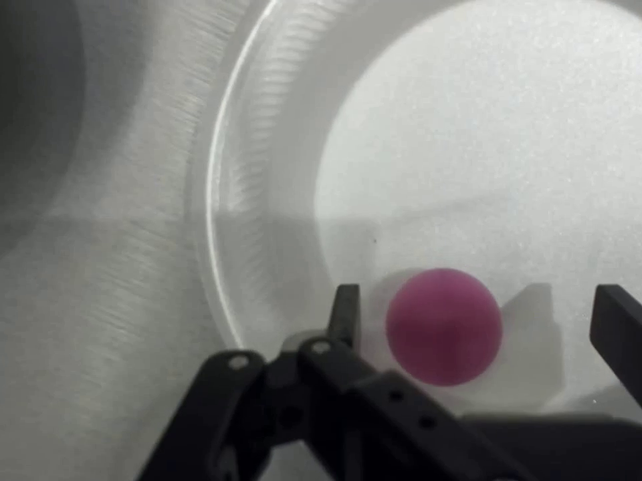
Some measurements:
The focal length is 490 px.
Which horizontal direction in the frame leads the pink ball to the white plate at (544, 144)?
right
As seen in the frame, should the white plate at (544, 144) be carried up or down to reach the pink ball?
down
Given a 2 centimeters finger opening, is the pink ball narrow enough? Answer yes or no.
No.
